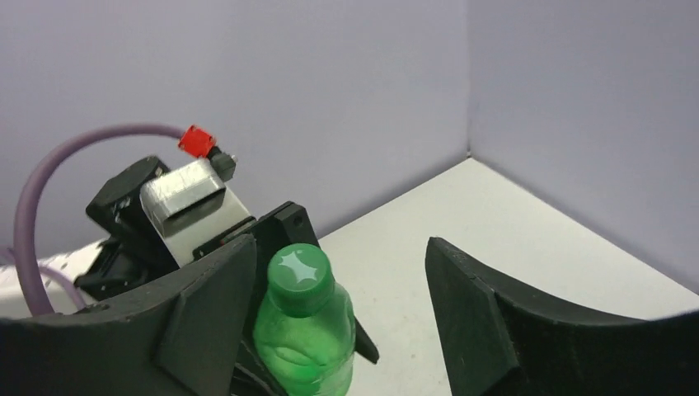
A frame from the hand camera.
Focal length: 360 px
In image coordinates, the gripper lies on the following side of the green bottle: right.
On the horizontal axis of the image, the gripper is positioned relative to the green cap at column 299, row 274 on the right.
